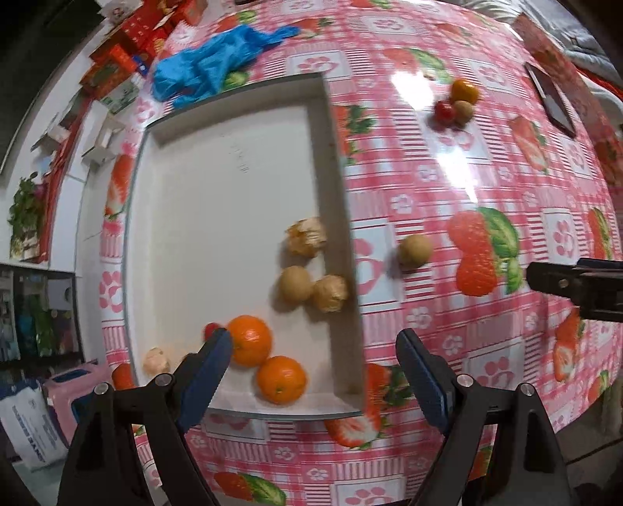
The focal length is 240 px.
Input: Let me know whether the peeled fruit seen at column 295, row 280 exceeds 5 cm in width.
Output: no
Input: Distance, the peeled fruit seen at column 295, row 280 to the orange fruit seen at column 252, row 336? [cm]
Output: ~5.1 cm
Input: Depth to the small red fruit seen at column 444, row 111, please. [cm]
Output: ~17.3 cm
